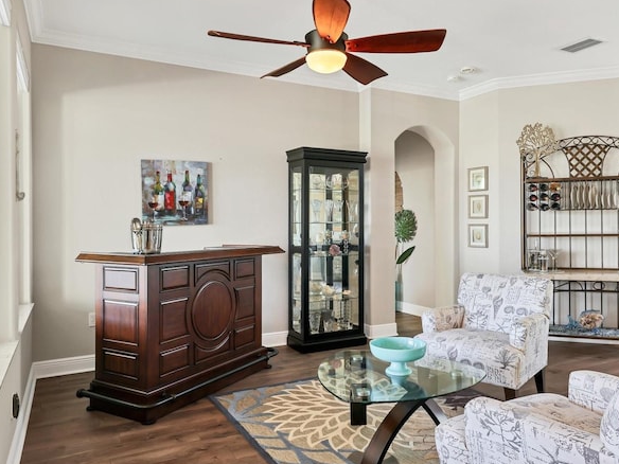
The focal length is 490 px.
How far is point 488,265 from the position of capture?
5.61 metres

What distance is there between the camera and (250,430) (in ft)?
9.81

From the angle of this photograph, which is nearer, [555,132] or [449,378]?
[449,378]

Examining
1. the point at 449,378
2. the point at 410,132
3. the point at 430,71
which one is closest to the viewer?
the point at 449,378

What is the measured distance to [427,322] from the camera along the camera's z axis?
3827mm

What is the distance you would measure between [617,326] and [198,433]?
4.51 m

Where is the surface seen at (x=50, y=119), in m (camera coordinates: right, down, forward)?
(-2.17, -0.94, 4.08)

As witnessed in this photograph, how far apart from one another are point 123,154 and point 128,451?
259cm

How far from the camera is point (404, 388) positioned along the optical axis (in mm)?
2503

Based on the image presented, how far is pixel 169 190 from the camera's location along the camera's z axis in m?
4.52

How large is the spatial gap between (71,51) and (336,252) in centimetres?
306

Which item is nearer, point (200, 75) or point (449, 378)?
point (449, 378)

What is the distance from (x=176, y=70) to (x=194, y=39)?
44 centimetres

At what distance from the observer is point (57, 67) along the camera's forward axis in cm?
411

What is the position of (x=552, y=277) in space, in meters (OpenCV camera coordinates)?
(2.47, 0.46, 4.93)

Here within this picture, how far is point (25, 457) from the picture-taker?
8.84 ft

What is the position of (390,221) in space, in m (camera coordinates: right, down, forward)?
(0.92, -0.11, 5.53)

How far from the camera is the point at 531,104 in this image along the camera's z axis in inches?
211

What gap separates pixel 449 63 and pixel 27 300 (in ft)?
14.4

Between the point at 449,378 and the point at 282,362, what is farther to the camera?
the point at 282,362

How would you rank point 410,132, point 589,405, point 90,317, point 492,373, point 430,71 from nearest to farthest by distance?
point 589,405
point 492,373
point 90,317
point 430,71
point 410,132

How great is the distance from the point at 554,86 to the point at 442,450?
4.65m

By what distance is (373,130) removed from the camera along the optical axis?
5418 millimetres
